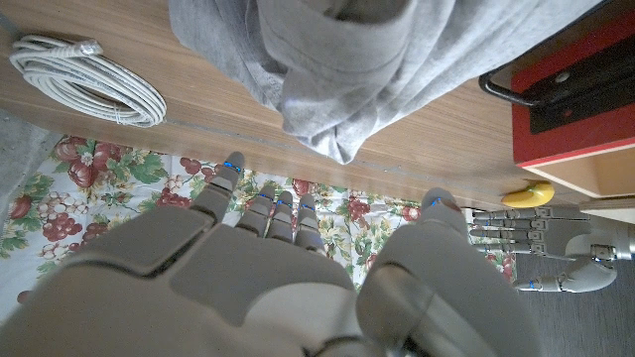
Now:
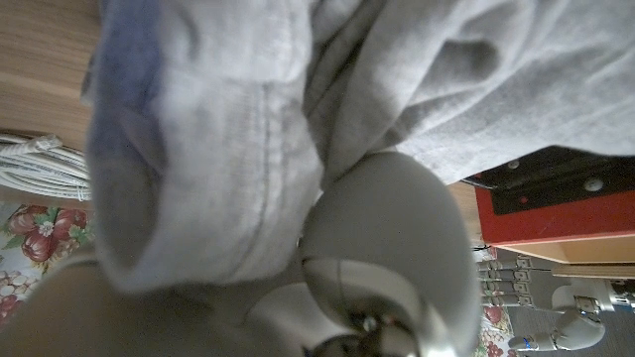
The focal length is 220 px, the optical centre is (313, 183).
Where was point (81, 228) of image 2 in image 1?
[117, 161]
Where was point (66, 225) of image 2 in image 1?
[104, 158]
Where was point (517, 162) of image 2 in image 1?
[567, 73]
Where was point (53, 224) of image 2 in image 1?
[92, 156]
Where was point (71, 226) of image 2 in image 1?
[108, 159]
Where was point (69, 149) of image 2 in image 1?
[109, 60]
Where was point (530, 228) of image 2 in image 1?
[568, 141]
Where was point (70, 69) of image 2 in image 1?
out of view
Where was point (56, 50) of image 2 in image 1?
out of view
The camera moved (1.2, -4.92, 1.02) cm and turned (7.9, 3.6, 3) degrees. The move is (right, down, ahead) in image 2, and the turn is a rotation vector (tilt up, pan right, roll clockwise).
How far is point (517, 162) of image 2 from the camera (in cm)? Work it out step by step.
Match in image 1: (567, 73)
Lens distortion: small, but non-square pixels can throw off triangulation
Estimated depth ≈ 18.8 cm
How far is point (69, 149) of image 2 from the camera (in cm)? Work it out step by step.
Match in image 1: (109, 60)
Lens distortion: small, but non-square pixels can throw off triangulation
Estimated depth ≈ 24.6 cm
